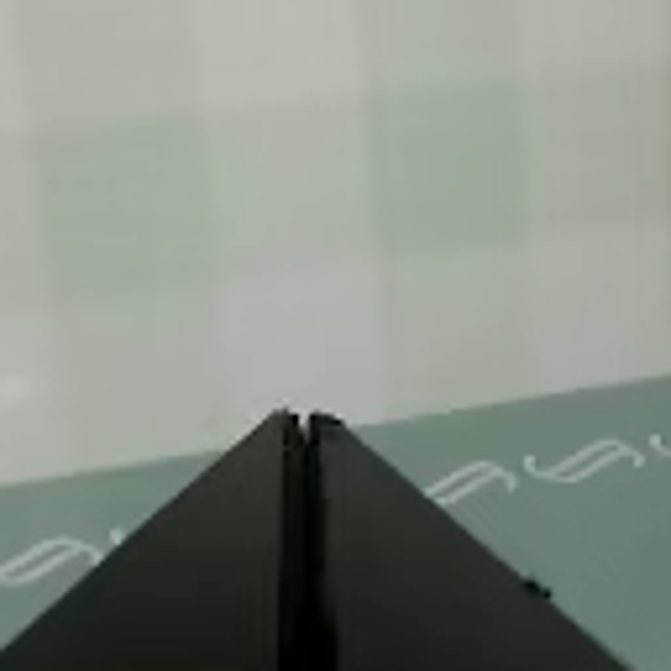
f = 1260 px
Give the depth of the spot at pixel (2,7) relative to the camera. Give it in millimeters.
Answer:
Approximately 277 mm.
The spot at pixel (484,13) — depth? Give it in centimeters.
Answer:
Roughly 30.3 cm.
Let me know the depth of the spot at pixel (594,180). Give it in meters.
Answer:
It's 0.317 m away.
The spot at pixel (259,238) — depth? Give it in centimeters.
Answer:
The camera is 30.0 cm from the spot at pixel (259,238).
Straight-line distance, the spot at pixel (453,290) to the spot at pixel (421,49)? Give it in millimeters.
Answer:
Best guess: 60 mm.
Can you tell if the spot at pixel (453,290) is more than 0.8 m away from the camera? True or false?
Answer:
False
